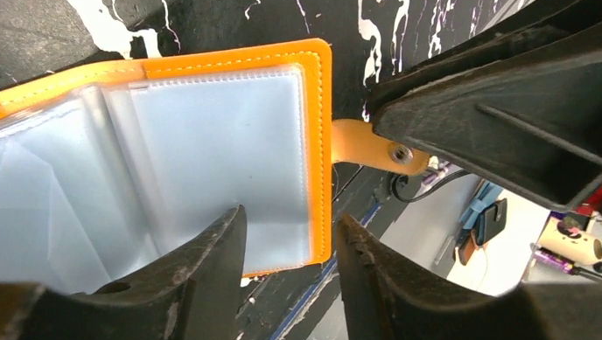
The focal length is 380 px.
So how far away from us is the sleeve at (210, 151) in this picture (millimetres)? Answer in a sentence. The distance from the camera to the sleeve at (210, 151) is 128 millimetres.
Is the camera closer to the point at (67, 72) than to the point at (259, 187)? True or false? True.
which of the point at (234, 278) and the point at (577, 197) does the camera see from farther away
Answer in a sentence. Out of the point at (234, 278) and the point at (577, 197), the one further from the camera is the point at (577, 197).
Give the depth of the point at (297, 238) relative to the camera. Report lengths in millimetres. Answer in a sentence. The distance between the lens and the point at (297, 238) is 154 millimetres.
From where this photo was taken, how far away is the point at (509, 63) (millimetres)? Answer in a sentence. The point at (509, 63) sits 125 millimetres from the camera.
